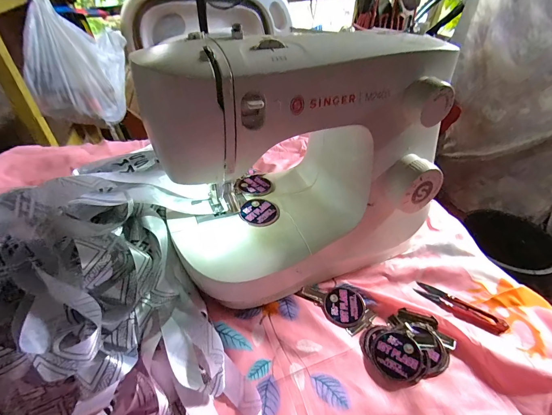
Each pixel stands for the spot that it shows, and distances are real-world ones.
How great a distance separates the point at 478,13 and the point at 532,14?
17.5cm

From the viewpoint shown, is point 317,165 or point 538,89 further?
point 538,89

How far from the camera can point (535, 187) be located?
120.5 cm

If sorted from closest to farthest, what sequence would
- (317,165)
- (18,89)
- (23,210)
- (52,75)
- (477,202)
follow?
(23,210) → (317,165) → (18,89) → (52,75) → (477,202)

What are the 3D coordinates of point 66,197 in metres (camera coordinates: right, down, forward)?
(-0.219, -0.011, 0.313)

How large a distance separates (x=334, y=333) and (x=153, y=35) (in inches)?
64.79

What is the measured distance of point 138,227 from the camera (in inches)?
13.86

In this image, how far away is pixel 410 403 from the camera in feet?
0.952

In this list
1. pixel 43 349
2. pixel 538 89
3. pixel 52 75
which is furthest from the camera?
pixel 538 89

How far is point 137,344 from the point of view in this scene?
0.303 metres

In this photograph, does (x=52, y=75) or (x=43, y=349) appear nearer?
(x=43, y=349)

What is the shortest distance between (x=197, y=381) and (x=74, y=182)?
0.241 metres

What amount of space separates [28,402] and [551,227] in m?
1.594

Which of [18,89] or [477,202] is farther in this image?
[477,202]

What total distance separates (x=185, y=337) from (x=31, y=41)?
3.869 feet

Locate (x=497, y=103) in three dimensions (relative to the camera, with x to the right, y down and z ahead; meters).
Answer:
(0.922, -0.434, 1.242)

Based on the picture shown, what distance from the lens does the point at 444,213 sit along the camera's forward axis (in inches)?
20.81

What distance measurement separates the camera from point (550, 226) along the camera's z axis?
46.42 inches

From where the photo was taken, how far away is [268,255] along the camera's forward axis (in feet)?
1.117

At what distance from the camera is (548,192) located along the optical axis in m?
1.160

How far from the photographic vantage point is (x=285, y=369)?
12.38 inches

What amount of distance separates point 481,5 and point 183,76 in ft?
4.746

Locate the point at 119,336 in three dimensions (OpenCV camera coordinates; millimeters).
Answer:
(-156, 129, 298)
